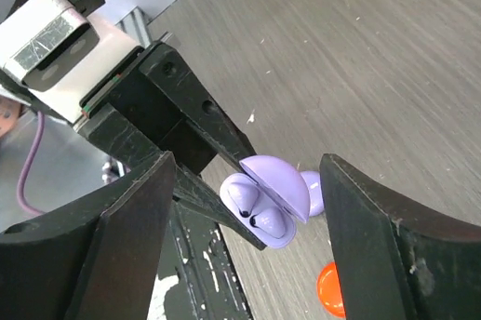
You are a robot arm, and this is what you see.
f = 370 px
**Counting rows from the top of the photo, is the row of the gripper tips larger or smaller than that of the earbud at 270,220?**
smaller

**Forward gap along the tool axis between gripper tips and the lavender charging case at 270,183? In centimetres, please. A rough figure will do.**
approximately 1 centimetre

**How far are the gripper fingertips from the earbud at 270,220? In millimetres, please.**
approximately 56 millimetres

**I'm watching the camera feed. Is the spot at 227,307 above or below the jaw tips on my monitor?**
below

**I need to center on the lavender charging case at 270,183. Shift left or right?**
right

